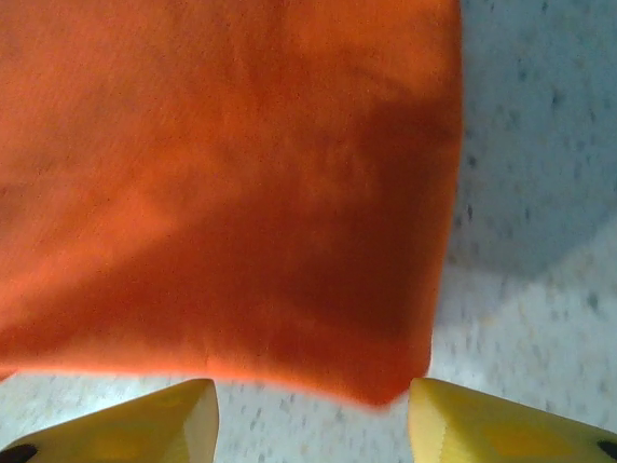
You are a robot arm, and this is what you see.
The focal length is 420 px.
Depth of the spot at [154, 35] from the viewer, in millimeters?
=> around 116 millimeters
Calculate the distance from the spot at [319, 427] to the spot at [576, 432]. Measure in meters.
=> around 0.101 meters
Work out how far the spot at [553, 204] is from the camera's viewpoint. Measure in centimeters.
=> around 10.7 centimeters
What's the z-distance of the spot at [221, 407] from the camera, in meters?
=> around 0.163 meters
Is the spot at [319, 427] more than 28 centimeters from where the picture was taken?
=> no
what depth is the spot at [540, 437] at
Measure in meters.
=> around 0.067 meters
